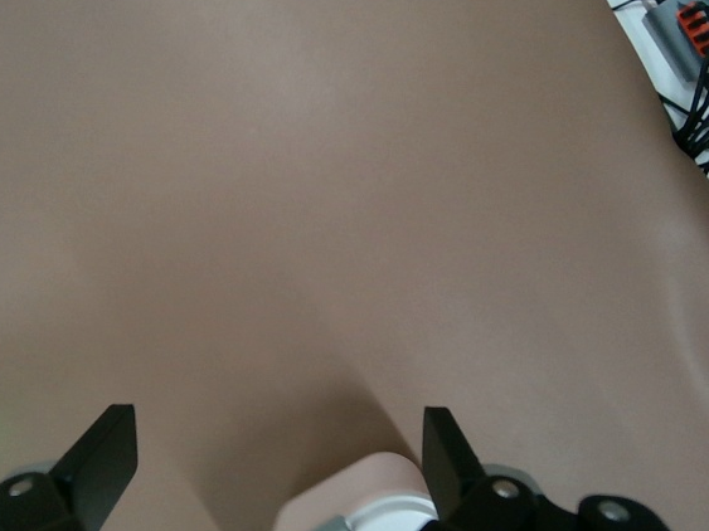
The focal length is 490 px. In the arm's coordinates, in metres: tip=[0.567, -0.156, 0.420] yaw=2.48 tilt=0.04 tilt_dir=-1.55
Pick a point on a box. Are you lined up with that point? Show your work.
Box: at (369, 493)
Going straight down, the gripper lands at: (311, 280)
Error right in the image ≈ 0.055 m
Error up in the image ≈ -0.196 m
Image right, in the arm's axes = (cos(yaw), sin(yaw)) = (cos(2.48), sin(2.48)) = (-0.789, 0.614)
Image up, in the arm's axes = (-sin(yaw), cos(yaw)) = (-0.614, -0.789)
Move = error right * image right + error up * image up = 0.055 * (-0.789, 0.614) + (-0.196) * (-0.614, -0.789) = (0.077, 0.188) m
Target = tip + move = (0.567, -0.156) + (0.077, 0.188) = (0.644, 0.032) m
Distance to move = sqrt(0.077^2 + 0.188^2) = 0.203 m
Lined up (within 0.02 m)? 0.203 >= 0.02, so no
